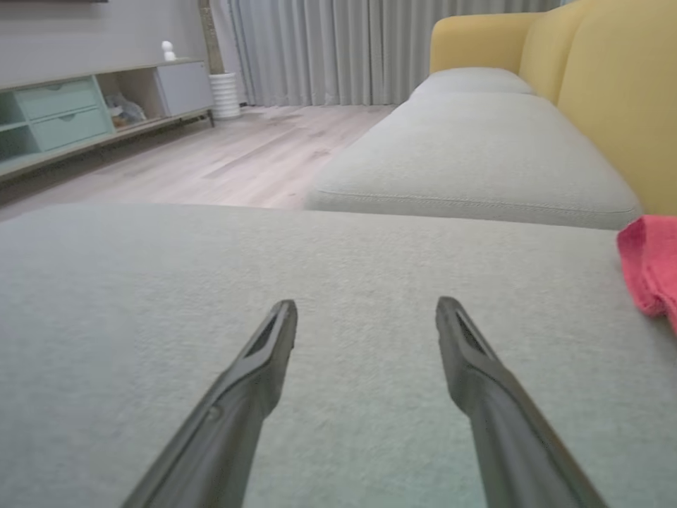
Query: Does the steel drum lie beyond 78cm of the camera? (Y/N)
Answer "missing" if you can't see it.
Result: missing
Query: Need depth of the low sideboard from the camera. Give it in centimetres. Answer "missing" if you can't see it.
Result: Approximately 177cm.
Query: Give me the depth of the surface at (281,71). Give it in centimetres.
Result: Approximately 365cm.
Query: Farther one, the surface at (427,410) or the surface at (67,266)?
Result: The surface at (67,266).
